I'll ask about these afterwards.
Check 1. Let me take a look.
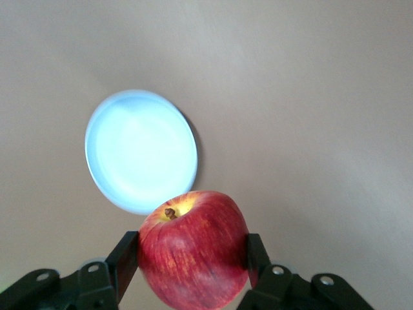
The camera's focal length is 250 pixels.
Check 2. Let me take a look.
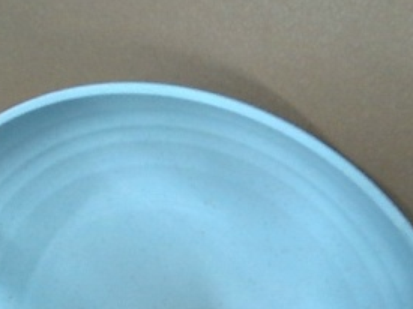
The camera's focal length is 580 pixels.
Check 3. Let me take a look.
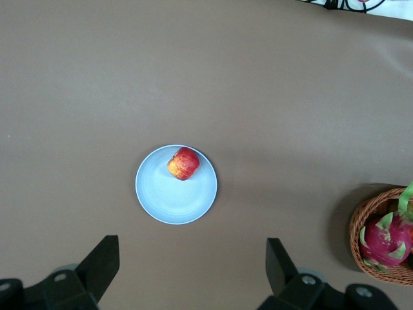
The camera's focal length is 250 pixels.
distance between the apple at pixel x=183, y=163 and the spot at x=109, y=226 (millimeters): 276
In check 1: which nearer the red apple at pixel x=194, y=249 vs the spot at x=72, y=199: red apple at pixel x=194, y=249
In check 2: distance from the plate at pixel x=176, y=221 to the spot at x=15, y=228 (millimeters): 59
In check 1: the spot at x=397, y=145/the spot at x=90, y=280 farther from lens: spot at x=397, y=145
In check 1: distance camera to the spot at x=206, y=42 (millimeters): 376
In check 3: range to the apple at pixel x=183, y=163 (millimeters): 554
